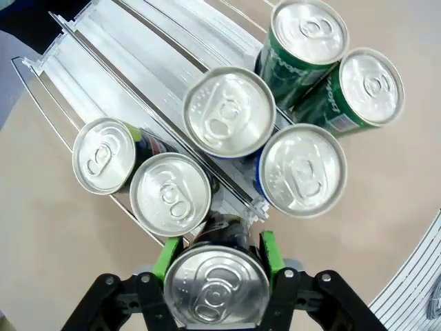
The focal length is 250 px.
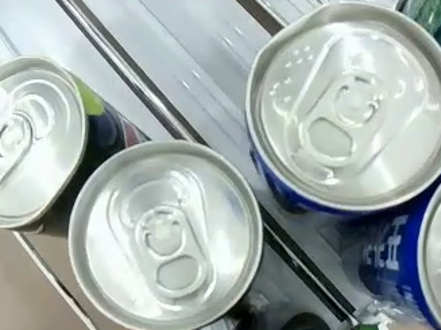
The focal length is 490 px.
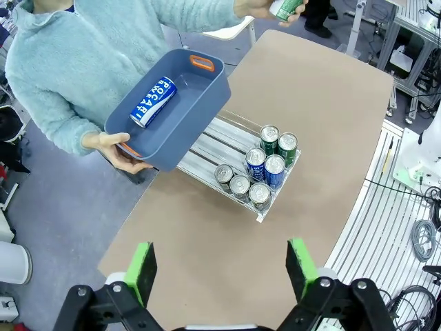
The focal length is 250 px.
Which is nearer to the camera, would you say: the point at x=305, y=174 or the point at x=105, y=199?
point at x=305, y=174

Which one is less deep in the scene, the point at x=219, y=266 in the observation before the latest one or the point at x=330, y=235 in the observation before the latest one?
point at x=219, y=266 in the observation before the latest one

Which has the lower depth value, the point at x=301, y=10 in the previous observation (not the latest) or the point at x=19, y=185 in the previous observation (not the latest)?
point at x=19, y=185 in the previous observation (not the latest)

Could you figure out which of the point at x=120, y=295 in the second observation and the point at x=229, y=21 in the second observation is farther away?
point at x=229, y=21 in the second observation

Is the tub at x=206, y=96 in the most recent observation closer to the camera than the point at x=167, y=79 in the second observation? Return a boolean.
False

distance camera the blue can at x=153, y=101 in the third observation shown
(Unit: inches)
25

